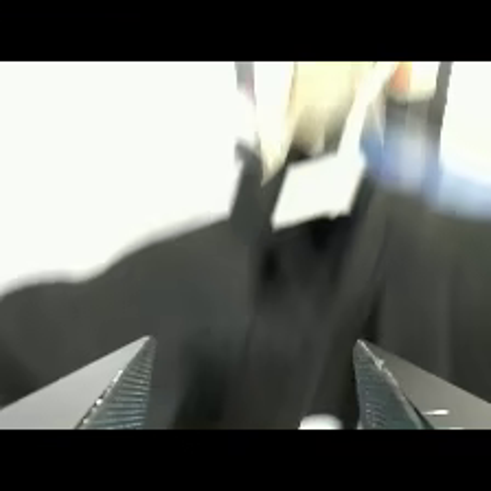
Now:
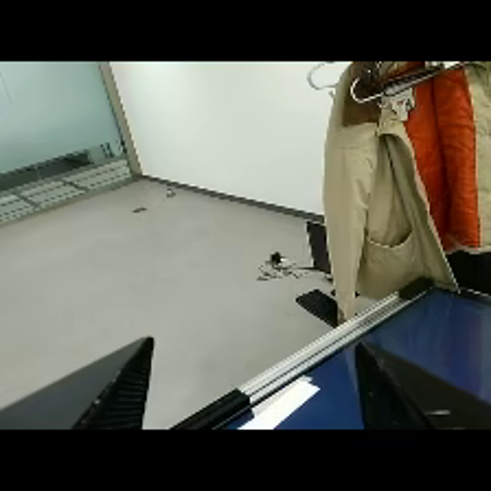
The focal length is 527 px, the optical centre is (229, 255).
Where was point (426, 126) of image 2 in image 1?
out of view
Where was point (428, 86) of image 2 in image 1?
out of view
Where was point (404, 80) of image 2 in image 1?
out of view
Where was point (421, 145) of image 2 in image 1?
out of view
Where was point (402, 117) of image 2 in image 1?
out of view
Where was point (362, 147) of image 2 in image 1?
out of view
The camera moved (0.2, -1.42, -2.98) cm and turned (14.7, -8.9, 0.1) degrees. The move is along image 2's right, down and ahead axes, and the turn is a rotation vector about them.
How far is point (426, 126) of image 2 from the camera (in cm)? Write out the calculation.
Match in image 1: out of view, so can't triangulate
Depth by eye ≈ 108.6 cm
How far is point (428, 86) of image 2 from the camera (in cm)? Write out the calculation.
Match in image 1: out of view, so can't triangulate
Depth by eye ≈ 107.8 cm
